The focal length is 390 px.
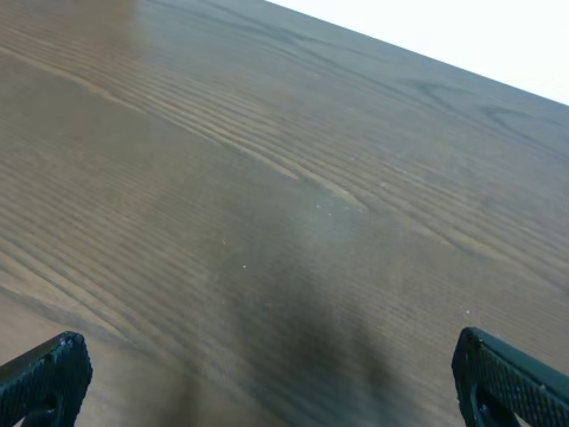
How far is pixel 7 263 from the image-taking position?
0.23 meters

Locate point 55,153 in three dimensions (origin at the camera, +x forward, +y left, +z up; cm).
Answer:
(30.2, 18.7, 4.9)

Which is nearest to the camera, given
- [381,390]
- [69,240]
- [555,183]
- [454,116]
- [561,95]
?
[381,390]

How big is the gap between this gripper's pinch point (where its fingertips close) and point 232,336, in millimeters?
144

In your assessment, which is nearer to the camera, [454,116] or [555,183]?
[555,183]

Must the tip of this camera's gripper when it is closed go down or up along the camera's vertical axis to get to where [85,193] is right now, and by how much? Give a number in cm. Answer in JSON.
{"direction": "up", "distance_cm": 4.9}

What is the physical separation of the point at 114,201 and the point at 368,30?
462 mm

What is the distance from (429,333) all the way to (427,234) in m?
0.09

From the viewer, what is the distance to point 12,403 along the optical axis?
0.07 metres

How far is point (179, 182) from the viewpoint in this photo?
12.07 inches

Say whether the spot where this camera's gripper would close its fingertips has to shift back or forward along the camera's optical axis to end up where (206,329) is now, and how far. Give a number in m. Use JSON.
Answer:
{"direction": "forward", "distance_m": 0.135}

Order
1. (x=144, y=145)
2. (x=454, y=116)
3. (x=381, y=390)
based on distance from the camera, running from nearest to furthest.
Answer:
(x=381, y=390) < (x=144, y=145) < (x=454, y=116)

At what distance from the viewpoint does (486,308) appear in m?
0.28

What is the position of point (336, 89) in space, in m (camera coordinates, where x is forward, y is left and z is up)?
(0.449, -0.059, 0.143)

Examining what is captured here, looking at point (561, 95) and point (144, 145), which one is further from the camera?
point (561, 95)

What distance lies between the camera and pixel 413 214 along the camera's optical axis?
33.3cm

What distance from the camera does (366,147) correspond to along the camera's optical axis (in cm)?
38.4

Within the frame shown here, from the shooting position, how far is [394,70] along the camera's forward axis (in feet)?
1.67

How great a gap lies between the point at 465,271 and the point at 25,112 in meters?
0.39

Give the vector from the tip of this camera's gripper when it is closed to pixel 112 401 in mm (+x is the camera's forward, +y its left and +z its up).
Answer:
(99, 84, -64)

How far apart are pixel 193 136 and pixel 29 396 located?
298 mm

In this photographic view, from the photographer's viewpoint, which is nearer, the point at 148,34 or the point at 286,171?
the point at 286,171

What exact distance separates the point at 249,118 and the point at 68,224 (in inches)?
7.75

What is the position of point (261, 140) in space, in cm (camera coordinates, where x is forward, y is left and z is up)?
(36.1, 2.2, 6.8)

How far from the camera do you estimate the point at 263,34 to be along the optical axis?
1.679 feet

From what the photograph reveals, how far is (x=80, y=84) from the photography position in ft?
1.21

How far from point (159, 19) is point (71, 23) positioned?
0.348ft
